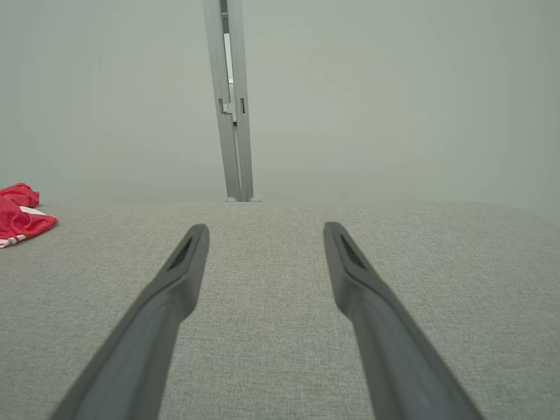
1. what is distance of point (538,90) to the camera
approx. 65.6 cm
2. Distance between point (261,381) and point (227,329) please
approx. 5.2 cm
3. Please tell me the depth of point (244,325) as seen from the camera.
approx. 24.8 cm
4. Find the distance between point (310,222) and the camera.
approx. 41.2 cm
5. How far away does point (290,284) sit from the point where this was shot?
approx. 29.3 cm
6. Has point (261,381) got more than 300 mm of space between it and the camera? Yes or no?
no
